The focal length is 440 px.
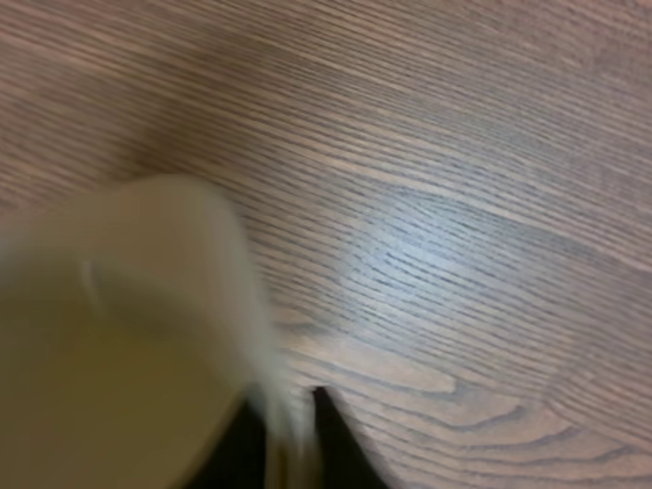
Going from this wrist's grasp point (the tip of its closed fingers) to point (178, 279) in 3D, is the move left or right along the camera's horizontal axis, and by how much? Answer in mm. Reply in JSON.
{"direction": "left", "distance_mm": 70}

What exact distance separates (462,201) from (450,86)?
0.192 feet

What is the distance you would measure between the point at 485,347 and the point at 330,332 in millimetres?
82

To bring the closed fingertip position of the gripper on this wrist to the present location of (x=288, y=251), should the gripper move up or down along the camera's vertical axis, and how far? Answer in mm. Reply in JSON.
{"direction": "up", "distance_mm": 30}

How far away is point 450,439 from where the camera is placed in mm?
242

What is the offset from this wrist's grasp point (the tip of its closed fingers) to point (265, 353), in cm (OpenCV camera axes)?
(-2.4, 2.4, 13.8)

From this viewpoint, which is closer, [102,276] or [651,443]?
[102,276]

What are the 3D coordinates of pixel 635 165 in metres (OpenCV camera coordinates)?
(0.157, -0.040, 0.235)

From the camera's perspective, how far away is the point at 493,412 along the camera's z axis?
0.24m

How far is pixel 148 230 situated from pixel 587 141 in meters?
0.23

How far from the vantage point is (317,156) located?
226 mm

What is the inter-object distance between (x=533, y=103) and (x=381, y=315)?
0.13 metres

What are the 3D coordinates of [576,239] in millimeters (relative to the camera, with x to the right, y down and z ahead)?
(129, -2, 237)

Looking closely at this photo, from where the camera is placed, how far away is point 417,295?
0.23 metres

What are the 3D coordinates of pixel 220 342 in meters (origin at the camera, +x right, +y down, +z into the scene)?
(-0.056, 0.053, 0.232)

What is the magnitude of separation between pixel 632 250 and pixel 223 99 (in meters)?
0.23

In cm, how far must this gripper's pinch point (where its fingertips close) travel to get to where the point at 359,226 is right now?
14.4

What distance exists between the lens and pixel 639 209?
0.779 ft

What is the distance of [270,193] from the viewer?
0.23m

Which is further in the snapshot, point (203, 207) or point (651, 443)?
point (651, 443)

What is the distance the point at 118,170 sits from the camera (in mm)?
221

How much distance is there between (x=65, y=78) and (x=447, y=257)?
21.7cm

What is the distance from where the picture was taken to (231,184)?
22.5cm

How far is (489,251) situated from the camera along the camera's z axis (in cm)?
23.5

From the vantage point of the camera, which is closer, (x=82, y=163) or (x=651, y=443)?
(x=82, y=163)
